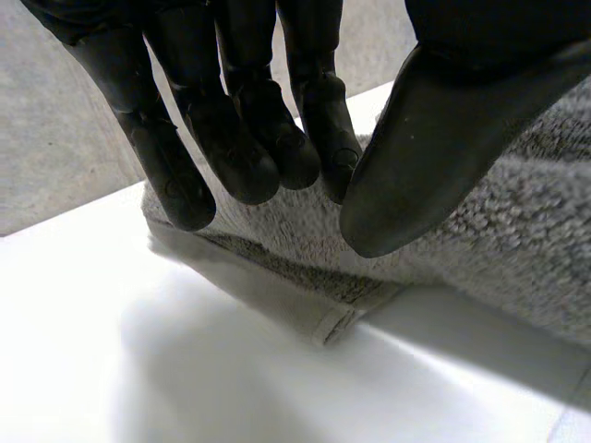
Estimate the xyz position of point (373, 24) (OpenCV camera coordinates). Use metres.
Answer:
(0.162, -0.421, 0.756)

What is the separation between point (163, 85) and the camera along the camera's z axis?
0.526 m

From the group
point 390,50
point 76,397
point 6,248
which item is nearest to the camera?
point 76,397

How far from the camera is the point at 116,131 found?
0.503 metres

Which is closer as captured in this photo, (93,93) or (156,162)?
(156,162)

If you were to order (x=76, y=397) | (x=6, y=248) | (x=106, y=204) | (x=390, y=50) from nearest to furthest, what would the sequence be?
(x=76, y=397) → (x=6, y=248) → (x=106, y=204) → (x=390, y=50)

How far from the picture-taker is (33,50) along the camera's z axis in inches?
17.01

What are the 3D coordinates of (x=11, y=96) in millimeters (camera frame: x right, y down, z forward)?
(-339, -153, 428)

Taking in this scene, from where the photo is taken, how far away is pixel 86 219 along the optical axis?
1.358ft

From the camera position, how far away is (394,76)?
2.707 ft

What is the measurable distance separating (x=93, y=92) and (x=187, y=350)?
455 mm

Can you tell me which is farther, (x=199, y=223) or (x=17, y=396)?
(x=17, y=396)

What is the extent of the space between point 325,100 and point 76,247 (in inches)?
10.99

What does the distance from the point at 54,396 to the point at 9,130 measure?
41.9cm

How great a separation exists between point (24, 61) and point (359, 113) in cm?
44.5

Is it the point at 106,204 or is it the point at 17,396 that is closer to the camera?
the point at 17,396

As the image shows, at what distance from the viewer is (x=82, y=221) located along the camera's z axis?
1.325 feet

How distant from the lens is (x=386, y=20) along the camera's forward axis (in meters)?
0.778

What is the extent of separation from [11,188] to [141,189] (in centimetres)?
15.2

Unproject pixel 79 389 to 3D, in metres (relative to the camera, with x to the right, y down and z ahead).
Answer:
(-0.089, 0.068, 0.148)

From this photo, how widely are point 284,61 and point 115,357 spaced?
0.599 metres

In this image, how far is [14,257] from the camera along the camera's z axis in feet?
1.133

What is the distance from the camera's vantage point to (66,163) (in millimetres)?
474
